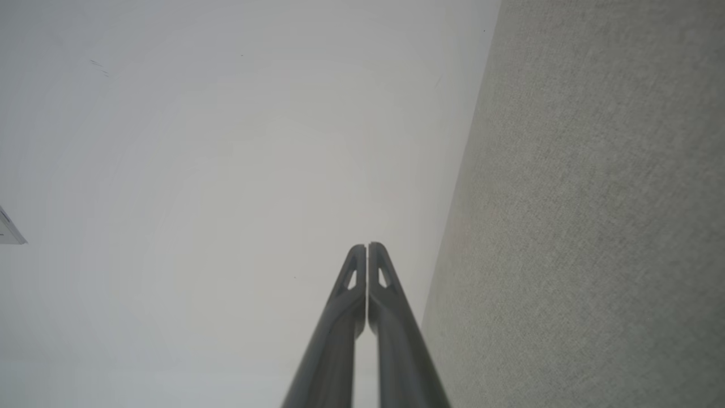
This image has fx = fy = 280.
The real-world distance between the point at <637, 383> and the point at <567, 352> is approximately 4.5 centimeters.
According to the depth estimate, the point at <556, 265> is 18.8 centimeters from the camera.
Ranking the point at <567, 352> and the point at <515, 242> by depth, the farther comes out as the point at <515, 242>.
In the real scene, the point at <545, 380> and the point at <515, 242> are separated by 10.3 centimeters, point to point.
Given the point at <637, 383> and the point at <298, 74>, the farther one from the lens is the point at <298, 74>.
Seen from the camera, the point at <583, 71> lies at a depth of 17.1 centimeters.
